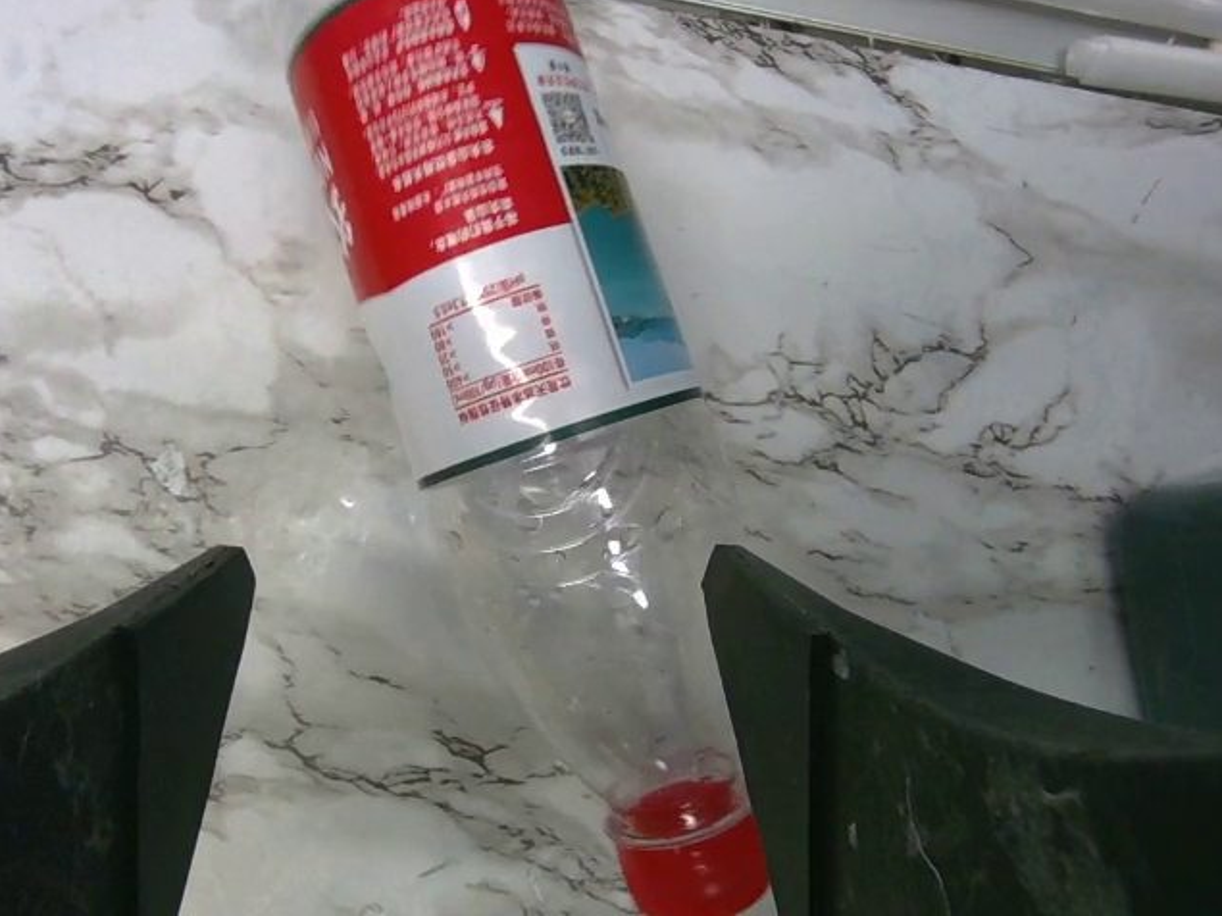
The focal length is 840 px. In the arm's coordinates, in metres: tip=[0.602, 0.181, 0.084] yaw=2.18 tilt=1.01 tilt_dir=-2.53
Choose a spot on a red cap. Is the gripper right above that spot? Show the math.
Red cap: at (687, 834)
Where the gripper would land: (480, 565)
Offset right in the picture: about 0.043 m
Offset up in the picture: about -0.054 m
Picture right, in the arm's axes = (cos(yaw), sin(yaw)) = (cos(2.18), sin(2.18)) = (-0.572, 0.820)
Picture up, in the arm's axes = (-sin(yaw), cos(yaw)) = (-0.820, -0.572)
Move = offset right * picture right + offset up * picture up = 0.043 * (-0.572, 0.820) + (-0.054) * (-0.820, -0.572) = (0.020, 0.066) m
New position = tip + move = (0.602, 0.181) + (0.020, 0.066) = (0.622, 0.247) m
Length of the move = sqrt(0.020^2 + 0.066^2) = 0.069 m
Lined up (within 0.02 m)? 0.069 >= 0.02, so no
